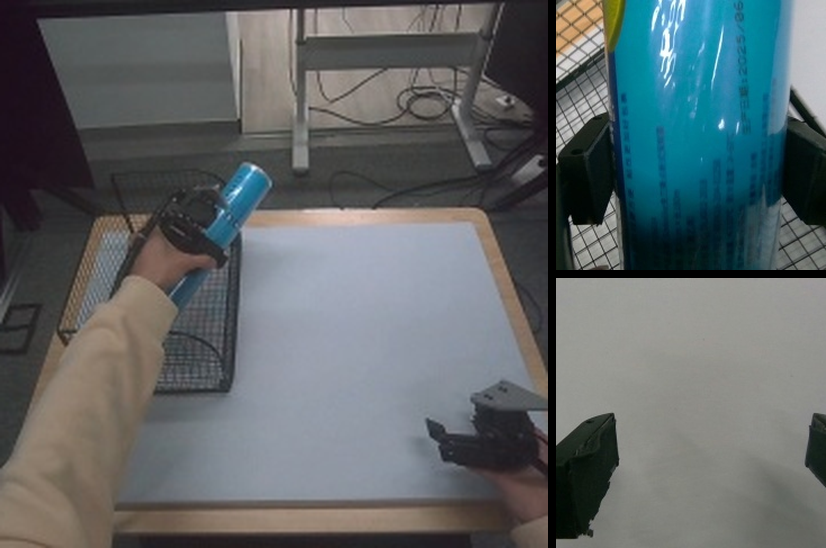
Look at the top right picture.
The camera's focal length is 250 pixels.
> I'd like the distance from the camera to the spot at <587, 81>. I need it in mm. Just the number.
233
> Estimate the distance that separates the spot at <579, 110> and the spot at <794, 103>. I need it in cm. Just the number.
19.2
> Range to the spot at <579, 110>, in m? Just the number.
0.230
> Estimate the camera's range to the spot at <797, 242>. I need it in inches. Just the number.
7.2
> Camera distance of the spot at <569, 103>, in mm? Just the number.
232
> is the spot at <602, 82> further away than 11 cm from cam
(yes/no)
yes
